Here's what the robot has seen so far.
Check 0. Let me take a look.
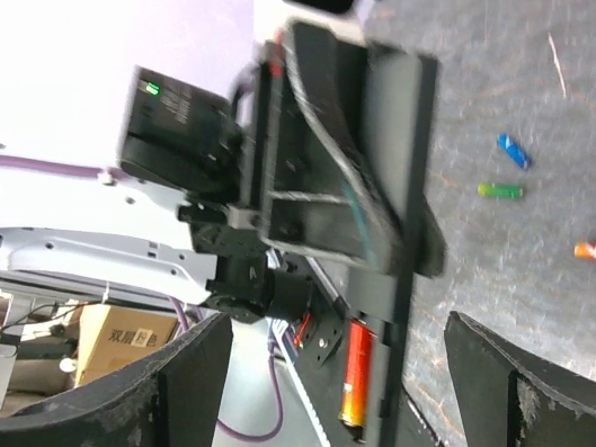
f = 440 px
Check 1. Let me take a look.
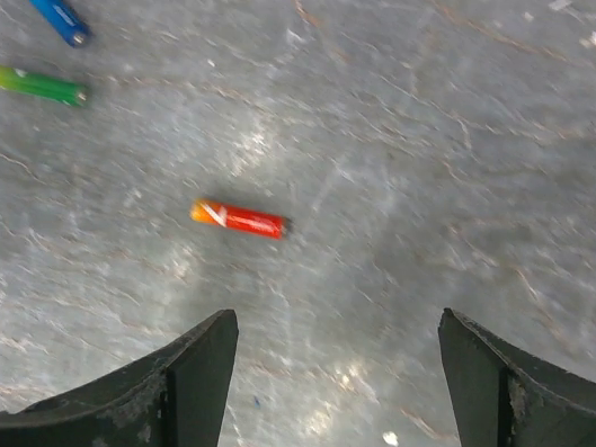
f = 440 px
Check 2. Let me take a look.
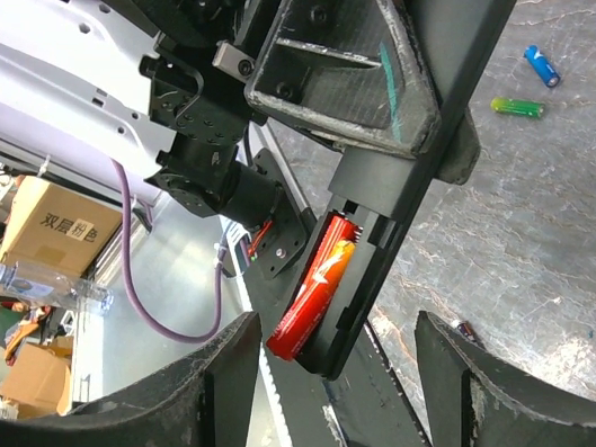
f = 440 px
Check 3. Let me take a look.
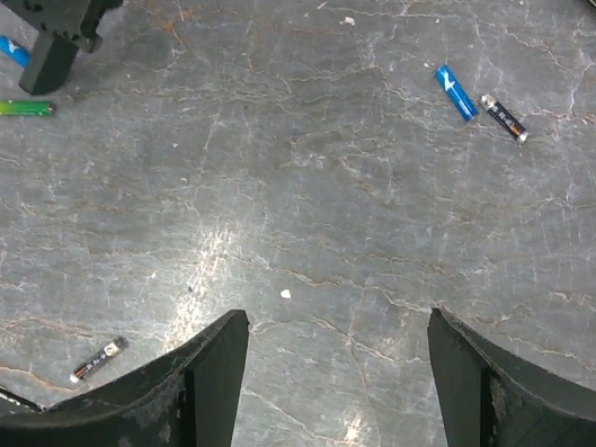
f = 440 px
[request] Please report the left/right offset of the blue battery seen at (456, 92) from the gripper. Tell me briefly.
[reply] 3.3in right.
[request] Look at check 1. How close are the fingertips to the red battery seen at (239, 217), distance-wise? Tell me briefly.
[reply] About 3.1in from the red battery seen at (239, 217).
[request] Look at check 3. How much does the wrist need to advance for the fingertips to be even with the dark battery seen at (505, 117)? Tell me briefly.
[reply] Roughly 7.5in ahead of the tips.
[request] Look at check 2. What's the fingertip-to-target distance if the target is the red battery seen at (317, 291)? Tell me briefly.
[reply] Estimated at 0.7in.
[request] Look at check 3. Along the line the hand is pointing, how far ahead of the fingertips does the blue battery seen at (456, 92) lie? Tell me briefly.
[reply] About 8.1in.
